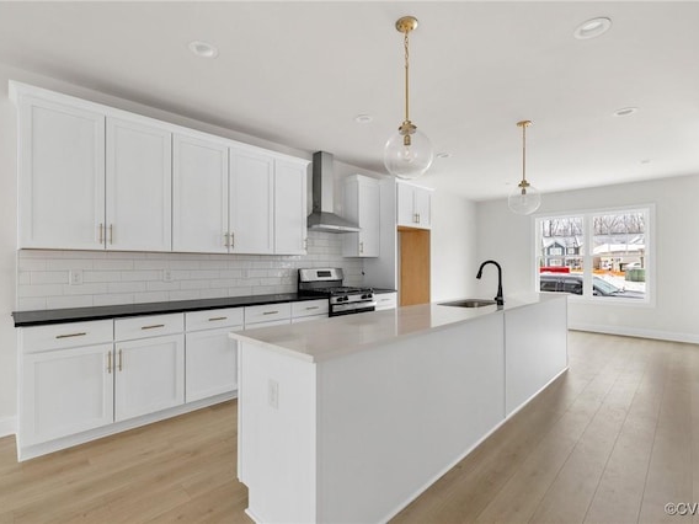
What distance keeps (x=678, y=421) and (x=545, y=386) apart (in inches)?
39.5

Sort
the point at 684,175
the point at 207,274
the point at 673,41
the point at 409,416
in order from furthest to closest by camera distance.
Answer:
the point at 684,175, the point at 207,274, the point at 673,41, the point at 409,416

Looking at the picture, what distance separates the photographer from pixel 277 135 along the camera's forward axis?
4.09 m

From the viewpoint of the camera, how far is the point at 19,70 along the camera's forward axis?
2.73 metres

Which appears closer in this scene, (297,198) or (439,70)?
(439,70)

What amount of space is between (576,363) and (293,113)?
14.8 feet

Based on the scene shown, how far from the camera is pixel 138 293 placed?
333 cm

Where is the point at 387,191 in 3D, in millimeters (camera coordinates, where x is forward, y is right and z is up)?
(5334, 538, 1018)

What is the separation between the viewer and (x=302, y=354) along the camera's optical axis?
1.48 meters

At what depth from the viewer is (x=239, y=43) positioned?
2.38m

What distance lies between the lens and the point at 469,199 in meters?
8.08

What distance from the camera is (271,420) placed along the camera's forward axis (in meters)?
1.74

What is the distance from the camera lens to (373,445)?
177 cm

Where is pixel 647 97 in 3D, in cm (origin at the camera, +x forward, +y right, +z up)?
(313, 251, 138)

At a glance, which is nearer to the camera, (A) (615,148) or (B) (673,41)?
(B) (673,41)

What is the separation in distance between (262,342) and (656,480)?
2430mm

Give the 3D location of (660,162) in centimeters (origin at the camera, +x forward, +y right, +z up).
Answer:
(512, 428, 137)

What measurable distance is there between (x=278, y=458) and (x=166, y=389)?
170 cm

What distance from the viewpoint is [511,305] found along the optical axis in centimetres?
316

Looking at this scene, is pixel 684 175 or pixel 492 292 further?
pixel 492 292

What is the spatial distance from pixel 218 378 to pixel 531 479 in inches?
98.1

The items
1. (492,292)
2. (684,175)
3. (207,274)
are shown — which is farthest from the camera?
(492,292)

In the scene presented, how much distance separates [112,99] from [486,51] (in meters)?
2.99
